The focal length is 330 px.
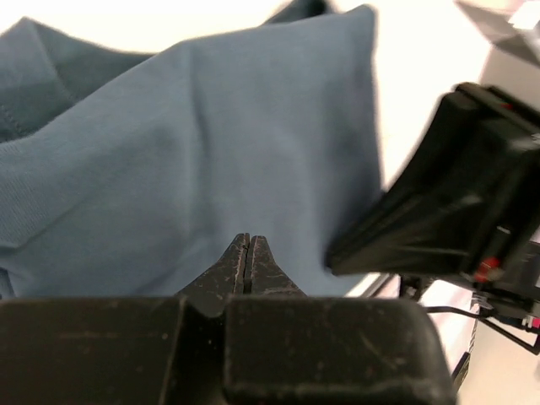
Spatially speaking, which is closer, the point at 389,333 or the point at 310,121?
the point at 389,333

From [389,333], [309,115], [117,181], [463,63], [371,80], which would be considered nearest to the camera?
[389,333]

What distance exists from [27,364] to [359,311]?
0.106 ft

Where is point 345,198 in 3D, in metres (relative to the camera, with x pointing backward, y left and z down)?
(-0.231, -0.057, -0.005)

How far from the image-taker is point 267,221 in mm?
194

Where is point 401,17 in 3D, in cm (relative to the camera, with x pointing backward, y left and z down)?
(-28.8, -12.1, -16.6)

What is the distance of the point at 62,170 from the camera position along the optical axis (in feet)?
0.388

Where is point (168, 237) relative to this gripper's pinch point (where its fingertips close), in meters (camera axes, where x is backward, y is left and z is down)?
(-0.006, 0.039, -0.002)

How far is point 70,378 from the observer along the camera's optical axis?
3.0 centimetres

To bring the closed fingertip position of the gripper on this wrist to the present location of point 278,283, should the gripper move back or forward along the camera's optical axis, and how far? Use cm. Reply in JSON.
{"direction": "back", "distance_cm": 6.0}

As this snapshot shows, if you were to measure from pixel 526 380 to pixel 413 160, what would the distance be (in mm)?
2815

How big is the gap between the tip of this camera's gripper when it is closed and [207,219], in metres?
0.032

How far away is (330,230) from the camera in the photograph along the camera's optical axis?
226 mm

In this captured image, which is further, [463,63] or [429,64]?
[463,63]

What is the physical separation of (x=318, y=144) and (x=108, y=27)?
4.91 inches

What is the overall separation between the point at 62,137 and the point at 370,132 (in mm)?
189

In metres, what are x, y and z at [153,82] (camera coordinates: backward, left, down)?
(-0.132, 0.044, -0.049)

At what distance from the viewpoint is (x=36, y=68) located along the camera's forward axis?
117 mm

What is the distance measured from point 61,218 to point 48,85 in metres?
0.049

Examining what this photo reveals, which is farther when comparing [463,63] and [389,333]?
[463,63]

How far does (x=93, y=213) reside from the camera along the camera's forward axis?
5.15 inches

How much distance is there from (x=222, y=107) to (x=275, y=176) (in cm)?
5.2

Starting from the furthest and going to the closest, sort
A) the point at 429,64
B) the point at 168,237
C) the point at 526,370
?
the point at 526,370 → the point at 429,64 → the point at 168,237

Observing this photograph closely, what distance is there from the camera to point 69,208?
0.407ft

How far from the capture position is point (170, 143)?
14.1 cm

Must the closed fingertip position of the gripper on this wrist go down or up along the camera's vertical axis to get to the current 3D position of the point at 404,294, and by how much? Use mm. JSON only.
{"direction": "down", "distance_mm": 99}

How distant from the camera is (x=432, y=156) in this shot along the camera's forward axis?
179 millimetres
